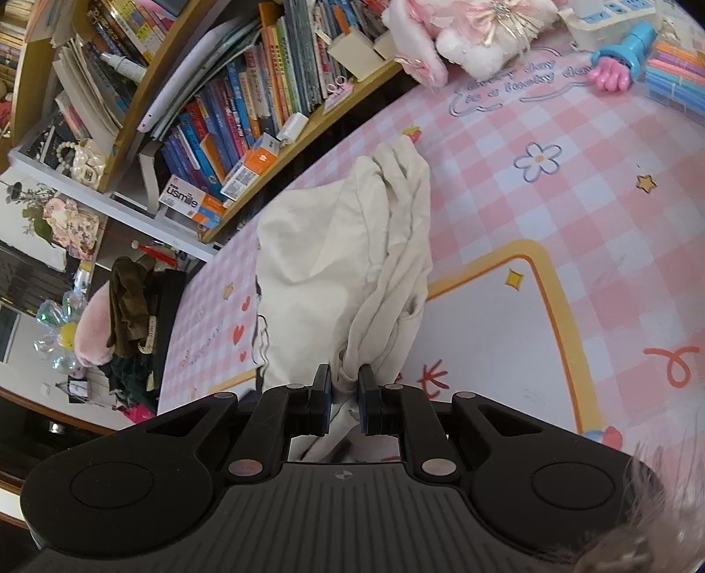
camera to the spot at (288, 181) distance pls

~59.4 cm

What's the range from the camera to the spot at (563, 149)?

~19.9 cm

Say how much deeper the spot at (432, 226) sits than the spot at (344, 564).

~24.4 cm

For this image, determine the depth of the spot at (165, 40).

~31.5 cm

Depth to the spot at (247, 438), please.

~6.4 cm

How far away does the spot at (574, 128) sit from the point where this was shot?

~19.3 cm

